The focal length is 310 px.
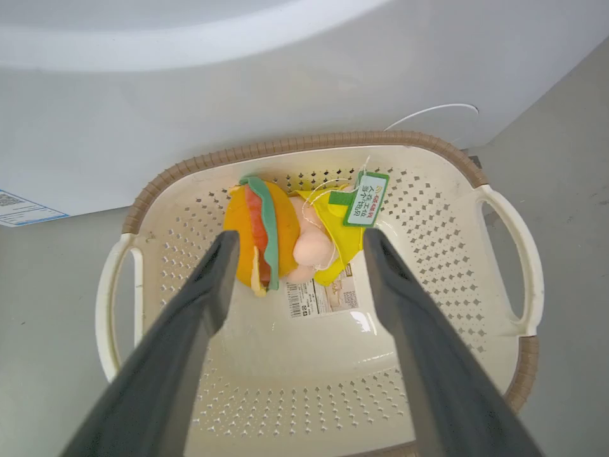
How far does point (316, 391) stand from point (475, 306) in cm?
18.0

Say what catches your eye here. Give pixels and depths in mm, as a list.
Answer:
- plush laundry (271, 232): 252 mm
- cream basket (300, 143): 269 mm

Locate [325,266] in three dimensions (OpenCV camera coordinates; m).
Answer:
(0.020, 0.037, 0.302)

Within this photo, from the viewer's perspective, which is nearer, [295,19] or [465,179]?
[295,19]

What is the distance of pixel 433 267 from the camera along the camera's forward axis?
13.23 inches

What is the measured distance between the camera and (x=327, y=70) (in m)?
0.209

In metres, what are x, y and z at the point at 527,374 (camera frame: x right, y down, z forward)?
(0.154, 0.102, 0.208)

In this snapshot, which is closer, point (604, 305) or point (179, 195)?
point (179, 195)

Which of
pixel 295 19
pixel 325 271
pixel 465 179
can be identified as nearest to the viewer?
pixel 295 19

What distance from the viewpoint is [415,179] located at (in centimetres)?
30.1

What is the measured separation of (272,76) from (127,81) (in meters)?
0.092

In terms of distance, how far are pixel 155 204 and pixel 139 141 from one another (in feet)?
0.175

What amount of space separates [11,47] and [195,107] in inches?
4.09

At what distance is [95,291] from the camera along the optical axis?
39.1 cm

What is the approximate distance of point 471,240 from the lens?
0.269 metres

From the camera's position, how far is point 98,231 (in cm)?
40.8

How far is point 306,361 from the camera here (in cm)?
36.0

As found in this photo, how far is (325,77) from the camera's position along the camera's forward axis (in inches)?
8.52
